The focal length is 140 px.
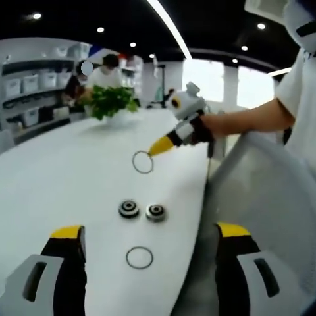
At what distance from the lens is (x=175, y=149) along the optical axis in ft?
1.962

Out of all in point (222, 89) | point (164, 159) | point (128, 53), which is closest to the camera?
point (164, 159)

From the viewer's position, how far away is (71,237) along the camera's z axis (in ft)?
0.245

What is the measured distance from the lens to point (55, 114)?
1855 mm

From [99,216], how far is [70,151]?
0.426m

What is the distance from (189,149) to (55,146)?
0.679m

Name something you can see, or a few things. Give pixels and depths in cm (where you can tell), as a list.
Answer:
- loose ring (140,257)
- wheels (129,208): 26.1 cm

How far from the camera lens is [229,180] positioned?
0.311 m

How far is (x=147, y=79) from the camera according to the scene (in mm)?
4702

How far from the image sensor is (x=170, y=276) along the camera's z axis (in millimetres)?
157

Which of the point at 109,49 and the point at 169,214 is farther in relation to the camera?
the point at 109,49

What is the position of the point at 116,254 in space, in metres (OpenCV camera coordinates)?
(-0.065, 0.160, 0.185)

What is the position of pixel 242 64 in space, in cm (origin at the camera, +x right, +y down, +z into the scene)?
(314.0, -335.6, 354.3)

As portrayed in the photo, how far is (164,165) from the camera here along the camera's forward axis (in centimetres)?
46.6

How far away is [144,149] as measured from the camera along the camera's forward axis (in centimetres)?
58.6

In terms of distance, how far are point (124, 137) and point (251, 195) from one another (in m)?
0.634

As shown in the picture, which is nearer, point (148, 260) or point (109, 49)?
point (148, 260)

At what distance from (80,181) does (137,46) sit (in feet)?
16.703
